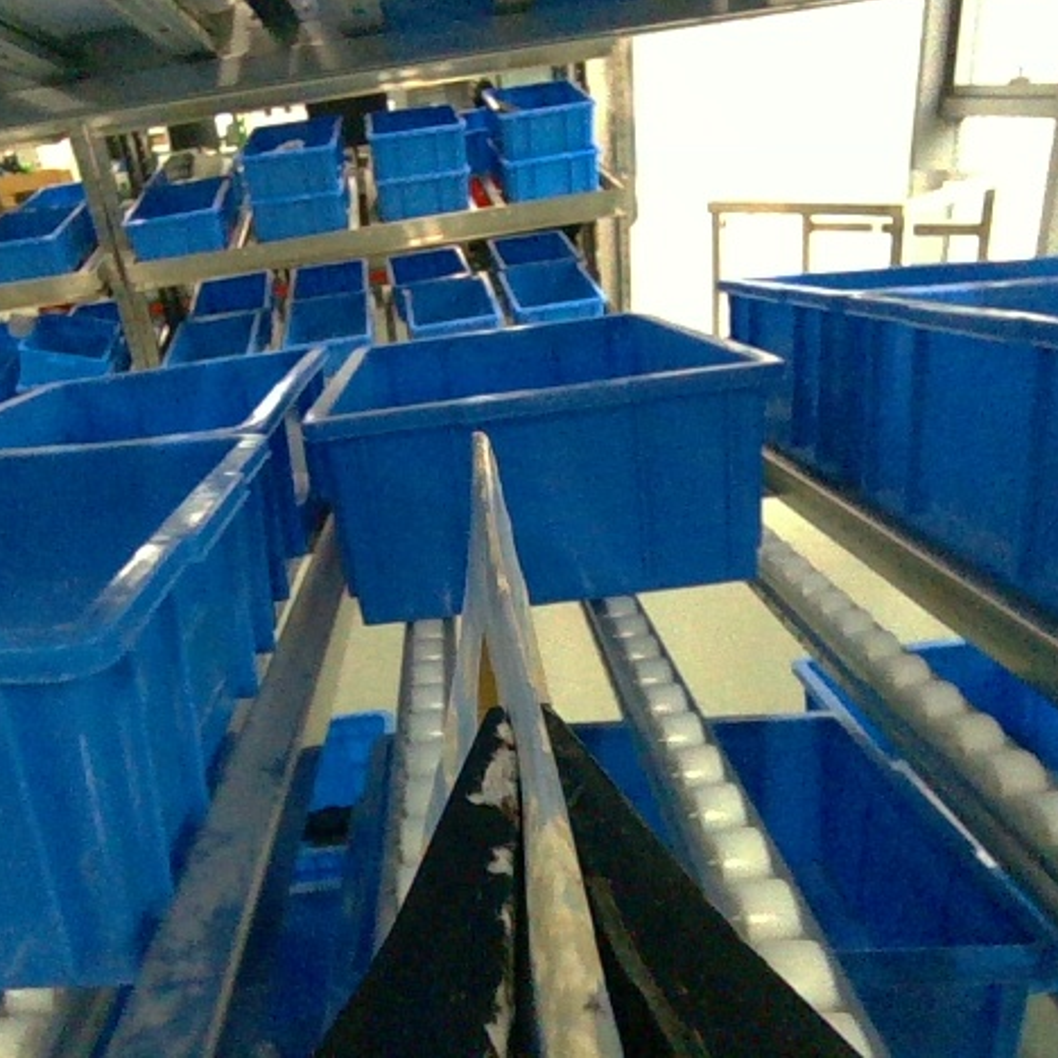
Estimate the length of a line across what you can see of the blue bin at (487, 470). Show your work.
Physical size ~ 33.7 cm
Endpoints: (318, 492), (759, 437)
Size in pixels = sqrt((759 - 318)**2 + (492 - 437)**2) = 444 px
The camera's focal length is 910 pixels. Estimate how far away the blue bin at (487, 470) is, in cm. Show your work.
Depth = focal length * physical size / size in pixels = 910 * 33.7 / 444 = 69.1 cm
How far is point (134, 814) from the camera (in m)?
0.38
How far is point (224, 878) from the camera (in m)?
0.41
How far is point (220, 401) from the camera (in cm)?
105.0
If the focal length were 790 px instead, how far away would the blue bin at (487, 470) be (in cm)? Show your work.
Depth = focal length * physical size / size in pixels = 790 * 33.7 / 444 = 60.0 cm
